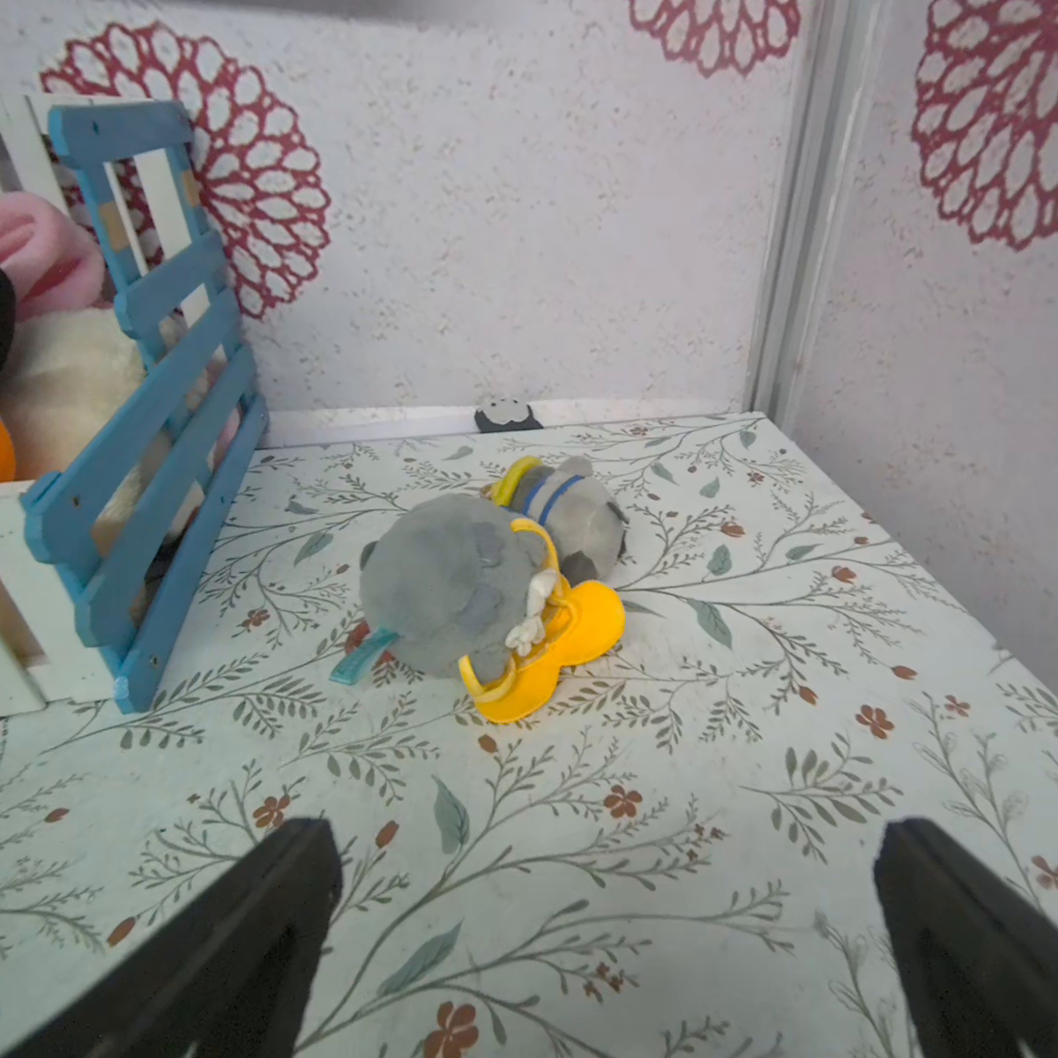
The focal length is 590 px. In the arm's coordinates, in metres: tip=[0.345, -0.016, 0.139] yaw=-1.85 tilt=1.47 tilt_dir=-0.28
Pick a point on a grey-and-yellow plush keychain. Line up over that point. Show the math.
Grey-and-yellow plush keychain: at (492, 587)
Where the gripper would land: below the picture
Offset right in the picture ≈ -0.046 m
Offset up in the picture ≈ 0.144 m
Picture right, in the arm's axes = (cos(yaw), sin(yaw)) = (cos(-1.85), sin(-1.85)) = (-0.276, -0.961)
Picture up, in the arm's axes = (-sin(yaw), cos(yaw)) = (0.961, -0.276)
Move = offset right × picture right + offset up × picture up = -0.046 × (-0.276, -0.961) + 0.144 × (0.961, -0.276) = (0.151, 0.004) m
Goal = tip + move = (0.345, -0.016) + (0.151, 0.004) = (0.496, -0.012) m
Distance to move = √(0.151² + 0.004²) = 0.151 m
Lined up before moving (within 0.02 m)? 0.151 ≥ 0.02, so no
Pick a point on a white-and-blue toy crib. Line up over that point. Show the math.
White-and-blue toy crib: at (135, 511)
Where the gripper would land: below the picture
Offset right in the picture ≈ -0.220 m
Offset up in the picture ≈ 0.181 m
Picture right, in the arm's axes = (cos(yaw), sin(yaw)) = (cos(-1.85), sin(-1.85)) = (-0.276, -0.961)
Picture up, in the arm's axes = (-sin(yaw), cos(yaw)) = (0.961, -0.276)
Move = offset right × picture right + offset up × picture up = -0.220 × (-0.276, -0.961) + 0.181 × (0.961, -0.276) = (0.235, 0.161) m
Goal = tip + move = (0.345, -0.016) + (0.235, 0.161) = (0.580, 0.145) m
Distance to move = √(0.235² + 0.161²) = 0.285 m
Lined up before moving (within 0.02 m)? 0.285 ≥ 0.02, so no
